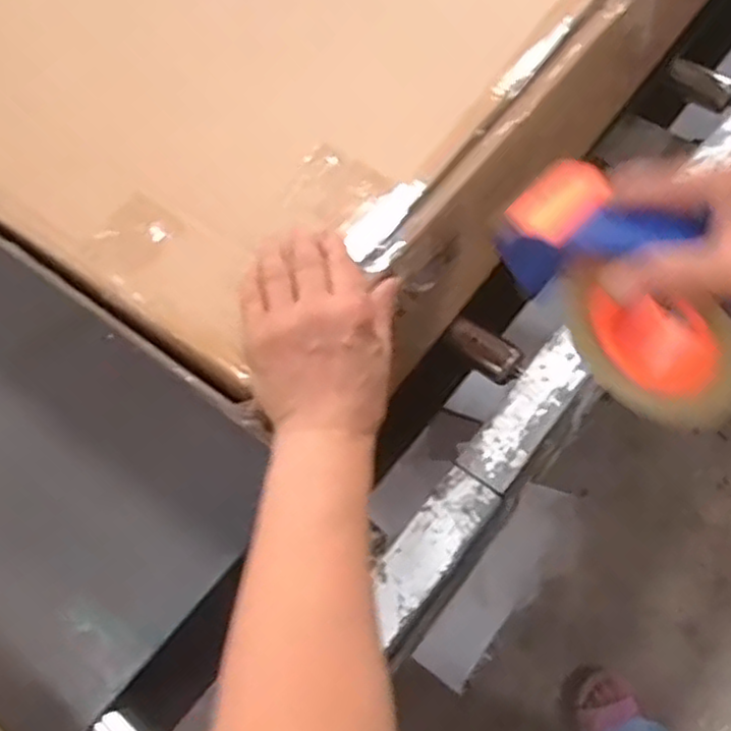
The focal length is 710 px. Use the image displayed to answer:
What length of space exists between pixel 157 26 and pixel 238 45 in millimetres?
76

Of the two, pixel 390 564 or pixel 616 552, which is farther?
pixel 616 552

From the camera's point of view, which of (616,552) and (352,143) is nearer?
(352,143)

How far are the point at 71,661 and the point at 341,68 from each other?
1.546ft

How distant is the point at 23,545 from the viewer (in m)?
0.590

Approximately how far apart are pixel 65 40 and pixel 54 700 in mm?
500

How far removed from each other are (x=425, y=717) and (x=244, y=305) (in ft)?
2.841

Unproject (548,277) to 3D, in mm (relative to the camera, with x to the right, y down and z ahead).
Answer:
(105, -50, 392)

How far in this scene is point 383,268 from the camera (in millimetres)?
469

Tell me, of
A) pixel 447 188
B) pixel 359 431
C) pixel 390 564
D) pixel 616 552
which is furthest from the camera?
pixel 616 552

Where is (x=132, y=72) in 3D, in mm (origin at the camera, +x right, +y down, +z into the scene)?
(-174, -227, 578)

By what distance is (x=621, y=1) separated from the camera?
1.766ft

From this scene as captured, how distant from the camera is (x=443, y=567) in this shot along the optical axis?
1.758 feet

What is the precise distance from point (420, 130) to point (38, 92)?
0.979ft

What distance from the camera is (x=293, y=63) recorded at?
55.5 centimetres

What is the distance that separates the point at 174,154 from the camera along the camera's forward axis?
1.738ft

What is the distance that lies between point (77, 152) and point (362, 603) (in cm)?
38.7

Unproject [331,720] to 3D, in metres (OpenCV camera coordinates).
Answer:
(-0.011, 0.144, 0.299)

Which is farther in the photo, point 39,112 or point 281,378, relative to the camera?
point 39,112

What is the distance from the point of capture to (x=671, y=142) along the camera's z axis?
29.04 inches

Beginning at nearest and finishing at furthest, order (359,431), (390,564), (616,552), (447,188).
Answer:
(359,431), (447,188), (390,564), (616,552)

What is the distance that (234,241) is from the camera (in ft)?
1.590

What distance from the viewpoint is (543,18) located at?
52.8 centimetres
